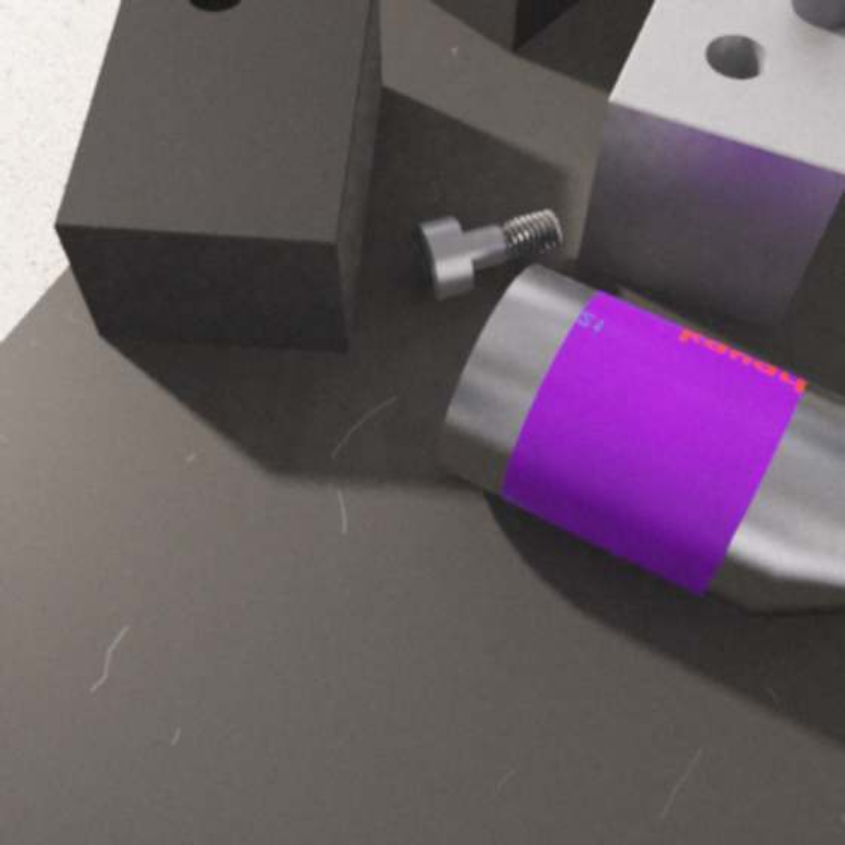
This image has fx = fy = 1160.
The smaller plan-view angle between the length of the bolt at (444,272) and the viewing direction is 71 degrees.
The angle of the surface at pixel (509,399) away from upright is 50 degrees.
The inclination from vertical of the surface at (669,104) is 90 degrees.
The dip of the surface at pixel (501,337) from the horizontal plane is 15 degrees.
